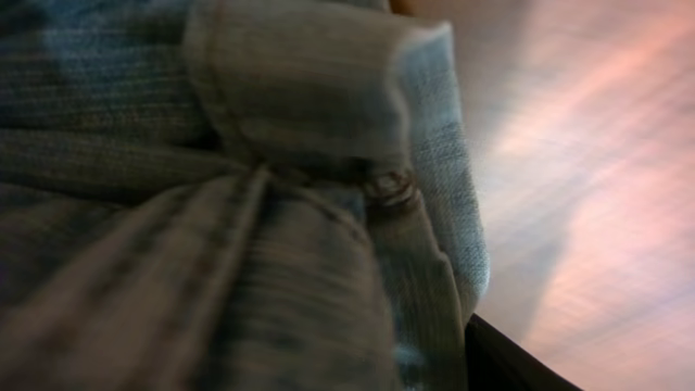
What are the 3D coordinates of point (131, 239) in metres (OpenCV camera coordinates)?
(-0.048, 0.009, 0.077)

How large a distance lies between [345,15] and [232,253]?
0.189 feet

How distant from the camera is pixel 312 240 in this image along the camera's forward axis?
80 mm

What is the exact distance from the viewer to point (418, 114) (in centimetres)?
8.0

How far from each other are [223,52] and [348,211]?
46 mm

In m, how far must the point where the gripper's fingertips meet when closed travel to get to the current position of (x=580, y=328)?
0.069

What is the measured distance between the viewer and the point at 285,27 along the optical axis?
7.8cm

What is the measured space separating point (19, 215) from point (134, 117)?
3.4 centimetres

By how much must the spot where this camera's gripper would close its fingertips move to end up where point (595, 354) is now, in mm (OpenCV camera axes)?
(77, 15, 12)

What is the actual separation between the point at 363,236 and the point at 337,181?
0.015 m

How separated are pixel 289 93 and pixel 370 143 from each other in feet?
0.071

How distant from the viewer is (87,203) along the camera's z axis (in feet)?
0.284

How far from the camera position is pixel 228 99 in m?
0.082

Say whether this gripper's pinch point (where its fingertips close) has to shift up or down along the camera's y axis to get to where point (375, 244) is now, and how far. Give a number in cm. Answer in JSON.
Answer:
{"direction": "up", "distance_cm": 2.2}

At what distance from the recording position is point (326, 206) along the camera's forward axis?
8.6cm

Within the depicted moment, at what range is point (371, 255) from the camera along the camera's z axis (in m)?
0.084

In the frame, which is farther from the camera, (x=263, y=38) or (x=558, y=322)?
(x=558, y=322)

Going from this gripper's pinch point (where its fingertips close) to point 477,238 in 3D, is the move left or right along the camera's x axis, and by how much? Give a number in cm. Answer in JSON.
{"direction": "right", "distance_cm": 3.5}

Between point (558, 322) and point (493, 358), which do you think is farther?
point (558, 322)

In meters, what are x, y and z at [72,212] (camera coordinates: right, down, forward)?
(-0.067, 0.004, 0.085)

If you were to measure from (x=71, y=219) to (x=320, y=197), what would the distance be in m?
0.060

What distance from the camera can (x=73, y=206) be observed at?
0.085 meters

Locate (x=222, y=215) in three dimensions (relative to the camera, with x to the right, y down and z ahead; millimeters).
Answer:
(-29, 4, 81)

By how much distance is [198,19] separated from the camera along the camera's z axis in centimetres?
7.8
